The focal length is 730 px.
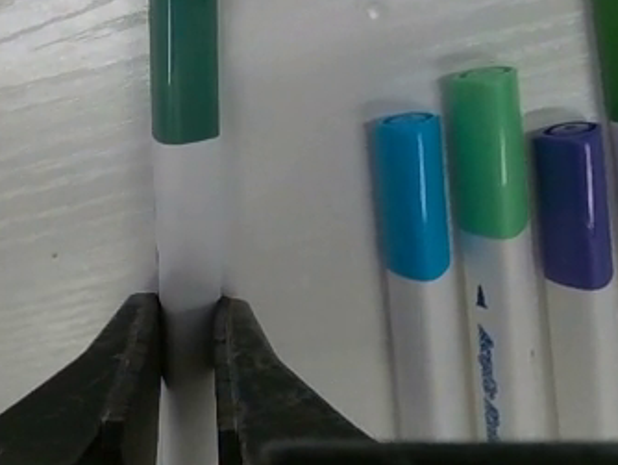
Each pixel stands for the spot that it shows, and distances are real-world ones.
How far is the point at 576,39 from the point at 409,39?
30 millimetres

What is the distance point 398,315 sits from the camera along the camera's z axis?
0.496 ft

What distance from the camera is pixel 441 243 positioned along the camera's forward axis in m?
0.142

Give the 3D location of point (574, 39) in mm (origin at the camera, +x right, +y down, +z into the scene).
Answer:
(48, -35, 138)

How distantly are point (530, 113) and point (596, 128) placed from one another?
1.2 centimetres

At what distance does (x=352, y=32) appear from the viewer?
0.442 feet

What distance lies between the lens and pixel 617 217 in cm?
14.9

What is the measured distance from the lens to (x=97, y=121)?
137 millimetres

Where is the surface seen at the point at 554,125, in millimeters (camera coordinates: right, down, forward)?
(46, -20, 143)

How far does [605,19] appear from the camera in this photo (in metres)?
0.135

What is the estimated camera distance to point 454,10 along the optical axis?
135 millimetres

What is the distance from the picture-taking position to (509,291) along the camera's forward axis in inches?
5.74

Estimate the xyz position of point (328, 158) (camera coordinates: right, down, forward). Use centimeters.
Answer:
(0.3, -1.4, 14.2)

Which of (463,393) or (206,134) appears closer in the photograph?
(206,134)

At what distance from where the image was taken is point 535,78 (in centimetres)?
14.0

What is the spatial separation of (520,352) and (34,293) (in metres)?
0.100

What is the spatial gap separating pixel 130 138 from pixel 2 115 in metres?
0.025

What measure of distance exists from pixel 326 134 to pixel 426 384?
0.056 metres

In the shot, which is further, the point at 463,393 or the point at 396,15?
the point at 463,393
